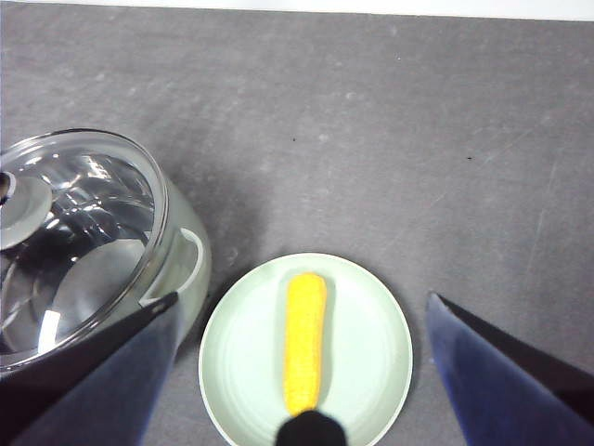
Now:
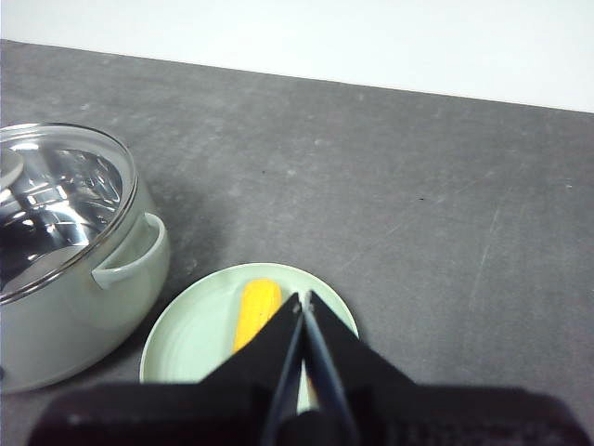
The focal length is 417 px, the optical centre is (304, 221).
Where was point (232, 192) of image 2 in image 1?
[263, 168]
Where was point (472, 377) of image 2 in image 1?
hidden
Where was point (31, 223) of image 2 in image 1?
[67, 229]
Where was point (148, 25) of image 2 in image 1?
out of view
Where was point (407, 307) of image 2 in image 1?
[458, 288]
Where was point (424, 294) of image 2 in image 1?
[475, 272]
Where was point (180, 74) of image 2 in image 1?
[191, 24]
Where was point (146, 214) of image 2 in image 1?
[182, 230]
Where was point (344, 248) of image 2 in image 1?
[387, 224]
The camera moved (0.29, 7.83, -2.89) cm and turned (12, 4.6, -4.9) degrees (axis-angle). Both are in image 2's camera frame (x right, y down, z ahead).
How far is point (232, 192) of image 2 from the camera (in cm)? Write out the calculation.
In image 1: (263, 168)
Lens distortion: small
Corrected for the turn = (263, 168) rotated by (-12, -4.6, 4.9) degrees = (230, 251)
Disparity in y = 251 - 192 = 59 px
Pixels from centre = 251 - 221 = 30 px
Depth = (focal length * move down - pixels from centre * move ahead) / disparity = (417 * 7.83 - 30 * (-2.89)) / 59 = (3265.11 - (-86.7)) / 59 = 3351.81 / 59 = 56.8 cm
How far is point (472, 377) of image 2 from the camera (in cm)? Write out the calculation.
In image 1: hidden, so can't triangulate
Depth by eye ~ 39.0 cm
